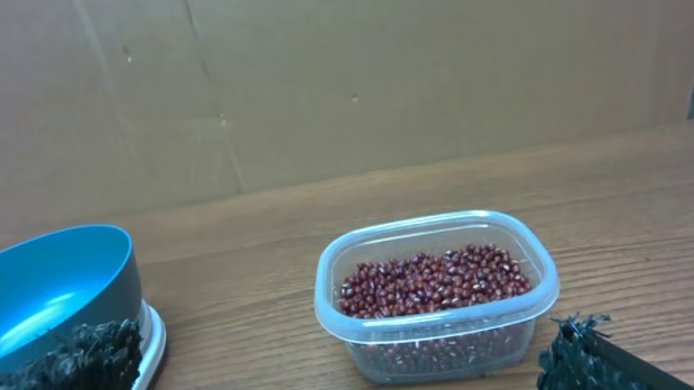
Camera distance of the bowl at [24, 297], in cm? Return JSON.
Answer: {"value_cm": 37.1}
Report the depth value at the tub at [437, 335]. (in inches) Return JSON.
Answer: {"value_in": 9.9}
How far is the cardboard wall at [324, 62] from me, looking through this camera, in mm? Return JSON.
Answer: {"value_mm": 578}
